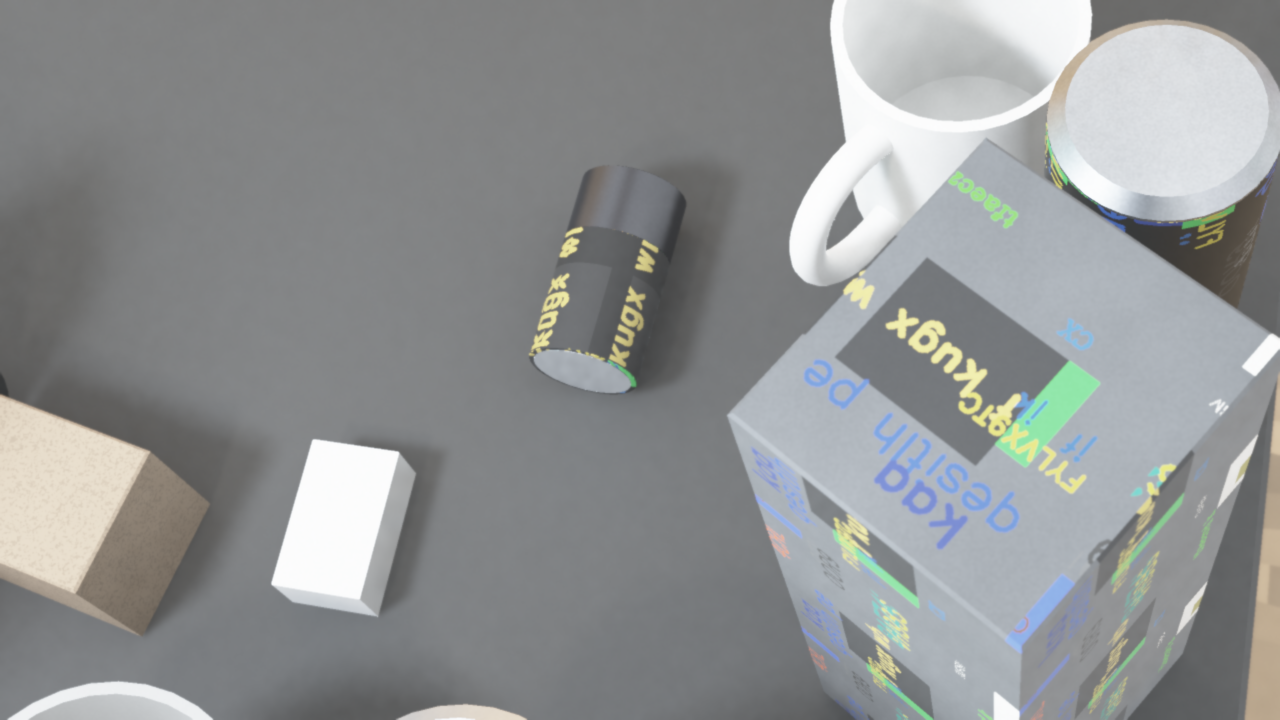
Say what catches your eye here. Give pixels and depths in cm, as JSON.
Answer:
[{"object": "block", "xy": [344, 527], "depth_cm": 56.0}, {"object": "battery", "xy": [608, 280], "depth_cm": 56.1}]

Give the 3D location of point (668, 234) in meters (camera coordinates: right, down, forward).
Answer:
(0.009, -0.038, 0.576)

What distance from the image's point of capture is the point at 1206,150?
0.43 meters

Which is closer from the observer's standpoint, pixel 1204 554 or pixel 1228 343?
pixel 1228 343

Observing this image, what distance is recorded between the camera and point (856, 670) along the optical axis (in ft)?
1.52

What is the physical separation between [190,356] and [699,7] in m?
0.20

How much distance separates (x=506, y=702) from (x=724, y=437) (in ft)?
0.33

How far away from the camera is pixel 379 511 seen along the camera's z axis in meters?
0.56

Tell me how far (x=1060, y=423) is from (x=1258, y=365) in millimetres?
35

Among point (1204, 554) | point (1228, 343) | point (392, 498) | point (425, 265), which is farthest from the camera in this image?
point (425, 265)

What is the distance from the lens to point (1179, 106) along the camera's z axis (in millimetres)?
439

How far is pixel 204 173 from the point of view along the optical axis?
2.096ft

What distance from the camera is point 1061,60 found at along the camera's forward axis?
1.822 ft

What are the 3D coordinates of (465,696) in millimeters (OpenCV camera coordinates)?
(-50, 97, 553)

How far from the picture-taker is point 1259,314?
21.96 inches

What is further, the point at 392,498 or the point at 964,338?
the point at 392,498

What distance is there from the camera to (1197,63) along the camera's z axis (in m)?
0.44

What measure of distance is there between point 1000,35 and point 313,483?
0.798 ft
